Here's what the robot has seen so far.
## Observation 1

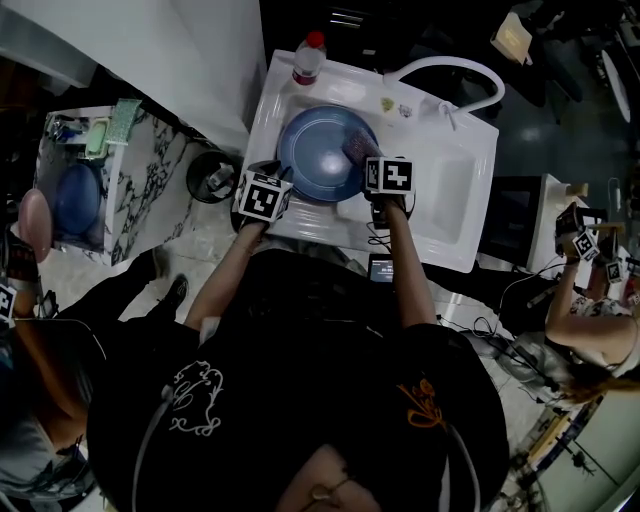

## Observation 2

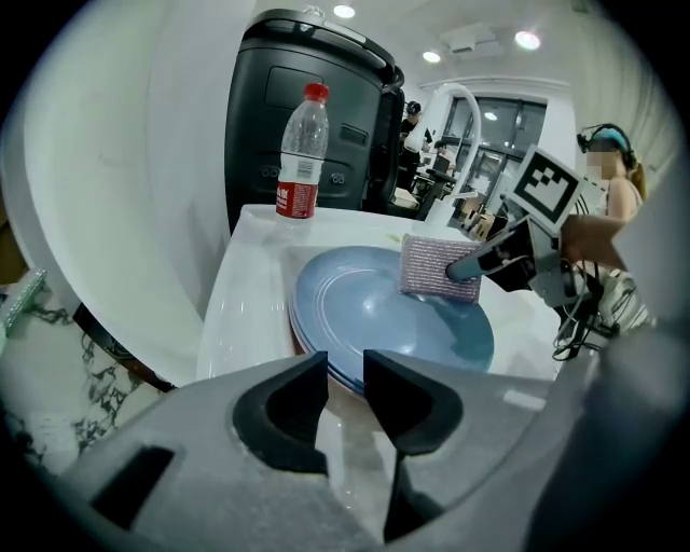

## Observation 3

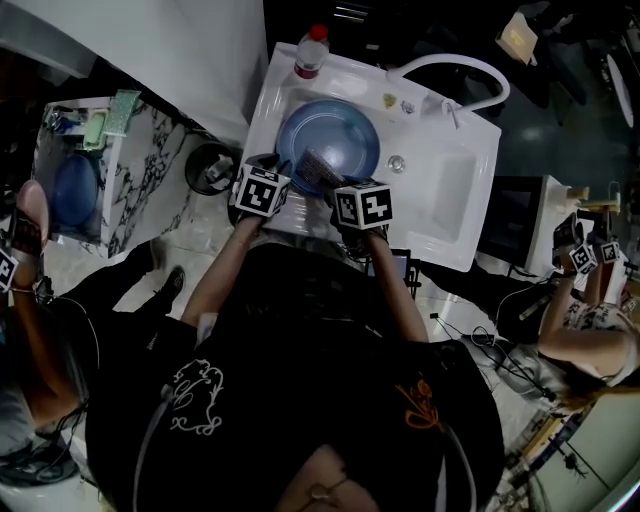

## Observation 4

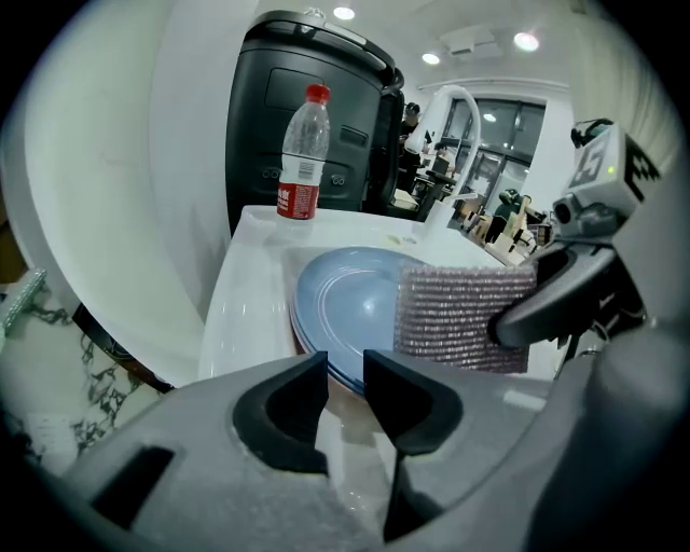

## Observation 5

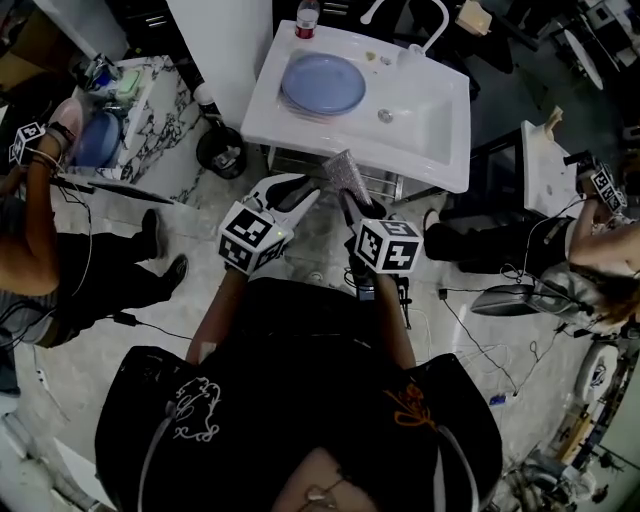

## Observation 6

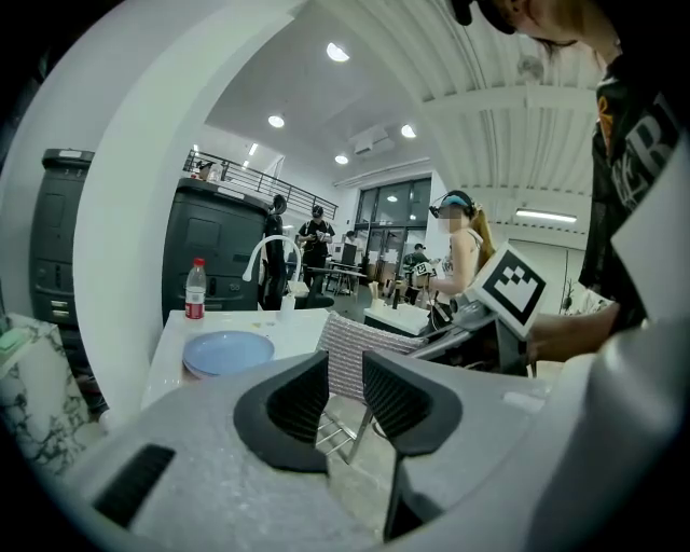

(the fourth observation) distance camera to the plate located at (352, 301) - 20.3 centimetres
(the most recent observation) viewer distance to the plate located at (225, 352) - 38.7 centimetres
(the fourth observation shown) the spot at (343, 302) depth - 19.6 centimetres
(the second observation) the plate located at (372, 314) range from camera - 17.3 centimetres
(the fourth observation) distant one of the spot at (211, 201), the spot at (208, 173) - the spot at (211, 201)
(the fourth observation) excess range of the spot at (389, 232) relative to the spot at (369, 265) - 12.5 centimetres
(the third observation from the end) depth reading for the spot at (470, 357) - 9.2 centimetres
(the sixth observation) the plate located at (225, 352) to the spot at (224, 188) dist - 67.9 centimetres
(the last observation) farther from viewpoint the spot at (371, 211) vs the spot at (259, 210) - the spot at (371, 211)
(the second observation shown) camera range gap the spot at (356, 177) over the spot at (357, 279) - 35.0 centimetres
